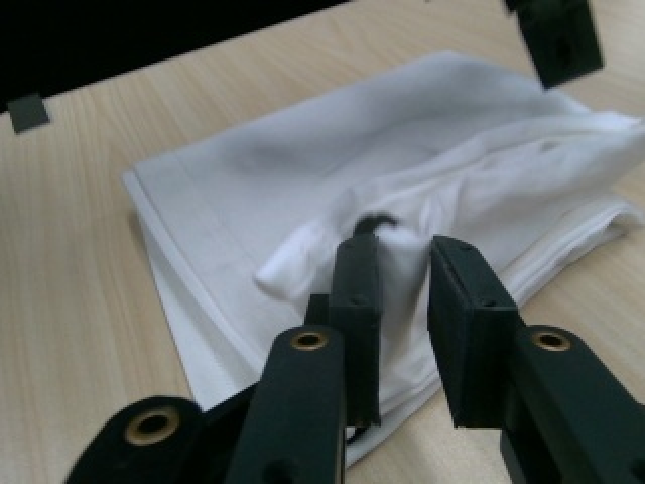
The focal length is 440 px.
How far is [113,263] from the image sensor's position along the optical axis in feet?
0.77

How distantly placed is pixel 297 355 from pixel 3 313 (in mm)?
211

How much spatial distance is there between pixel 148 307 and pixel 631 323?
0.683ft

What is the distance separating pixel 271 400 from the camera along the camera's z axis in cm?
5.8

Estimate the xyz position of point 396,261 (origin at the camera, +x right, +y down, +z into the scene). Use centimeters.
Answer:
(1.9, 0.5, 11.3)

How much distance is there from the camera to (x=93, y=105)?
0.37 metres

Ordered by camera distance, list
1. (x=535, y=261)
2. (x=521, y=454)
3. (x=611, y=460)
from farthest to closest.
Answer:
(x=535, y=261) → (x=521, y=454) → (x=611, y=460)

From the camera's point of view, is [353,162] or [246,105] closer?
[353,162]

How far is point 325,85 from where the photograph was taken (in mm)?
349

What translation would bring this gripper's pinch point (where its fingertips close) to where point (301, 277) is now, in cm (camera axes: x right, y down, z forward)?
(-2.5, 0.4, 2.2)

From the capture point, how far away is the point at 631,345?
15.8cm

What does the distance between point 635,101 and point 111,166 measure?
1.163 feet

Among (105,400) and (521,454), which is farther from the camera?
(105,400)

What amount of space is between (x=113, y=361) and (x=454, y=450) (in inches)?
5.51

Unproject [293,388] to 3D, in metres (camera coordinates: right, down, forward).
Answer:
(-0.004, 0.020, 0.060)

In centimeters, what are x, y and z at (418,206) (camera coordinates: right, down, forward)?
(3.2, -1.2, 14.3)

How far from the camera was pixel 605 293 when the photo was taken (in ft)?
0.58

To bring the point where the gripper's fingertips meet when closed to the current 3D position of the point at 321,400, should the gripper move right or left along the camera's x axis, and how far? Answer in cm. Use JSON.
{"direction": "left", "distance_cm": 1.9}

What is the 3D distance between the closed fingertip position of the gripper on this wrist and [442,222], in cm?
3.9

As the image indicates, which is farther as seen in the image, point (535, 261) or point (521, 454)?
point (535, 261)

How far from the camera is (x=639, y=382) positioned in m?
0.15

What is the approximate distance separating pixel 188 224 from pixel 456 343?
190 millimetres

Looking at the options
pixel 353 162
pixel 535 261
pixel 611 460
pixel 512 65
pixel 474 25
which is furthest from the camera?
pixel 474 25

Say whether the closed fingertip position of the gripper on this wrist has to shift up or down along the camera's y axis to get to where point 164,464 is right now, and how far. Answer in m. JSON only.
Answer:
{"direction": "down", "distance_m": 0.019}

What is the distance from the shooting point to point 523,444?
0.219ft

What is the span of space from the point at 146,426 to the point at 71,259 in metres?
0.21

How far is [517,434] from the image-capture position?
6.9cm
